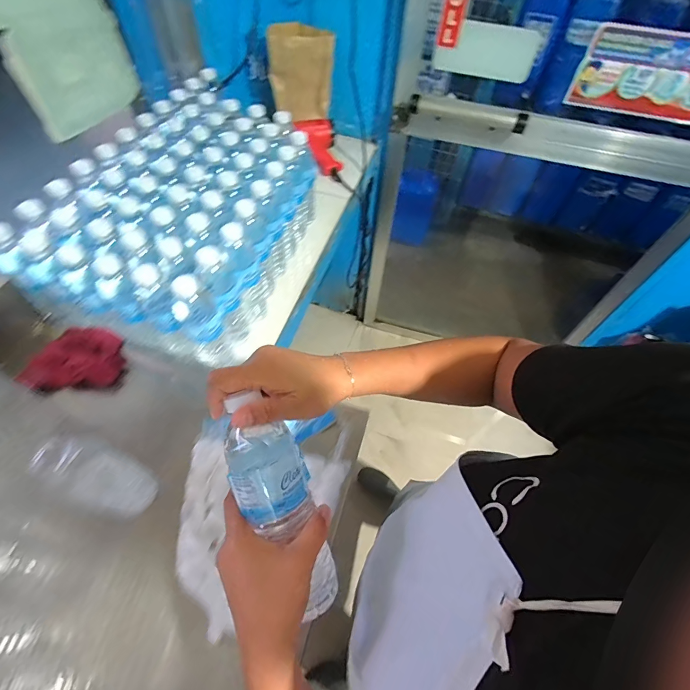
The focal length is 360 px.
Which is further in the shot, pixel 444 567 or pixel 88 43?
pixel 88 43

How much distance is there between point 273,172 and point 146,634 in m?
0.731

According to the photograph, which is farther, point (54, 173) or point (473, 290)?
point (473, 290)

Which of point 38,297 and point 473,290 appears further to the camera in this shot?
point 473,290

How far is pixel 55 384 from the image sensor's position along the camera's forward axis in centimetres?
56.0

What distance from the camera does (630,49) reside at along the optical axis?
0.771 metres

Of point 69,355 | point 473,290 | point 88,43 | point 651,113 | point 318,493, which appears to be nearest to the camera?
point 318,493

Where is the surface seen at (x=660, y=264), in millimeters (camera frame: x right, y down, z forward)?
(1020, -260, 1172)

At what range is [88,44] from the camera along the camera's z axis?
0.635 meters

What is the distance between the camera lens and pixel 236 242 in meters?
0.586

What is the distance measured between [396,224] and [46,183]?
156.8 centimetres

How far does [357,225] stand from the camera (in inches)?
52.81

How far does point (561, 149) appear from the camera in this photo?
924mm

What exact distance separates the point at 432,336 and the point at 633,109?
108.1 cm

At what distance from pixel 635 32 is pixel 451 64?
371 mm

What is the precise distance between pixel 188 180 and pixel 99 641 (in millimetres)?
721

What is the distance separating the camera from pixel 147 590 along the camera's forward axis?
49.8cm

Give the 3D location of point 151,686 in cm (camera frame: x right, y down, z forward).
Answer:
(-22.7, 40.3, 42.8)

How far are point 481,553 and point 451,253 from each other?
198.7 cm

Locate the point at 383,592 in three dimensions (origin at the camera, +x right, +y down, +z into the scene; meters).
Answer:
(0.037, 0.233, 0.342)

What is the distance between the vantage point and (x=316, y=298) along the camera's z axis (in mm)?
1763

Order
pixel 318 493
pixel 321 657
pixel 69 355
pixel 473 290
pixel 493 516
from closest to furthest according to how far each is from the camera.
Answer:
pixel 493 516
pixel 318 493
pixel 69 355
pixel 321 657
pixel 473 290

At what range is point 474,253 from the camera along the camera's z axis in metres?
2.061
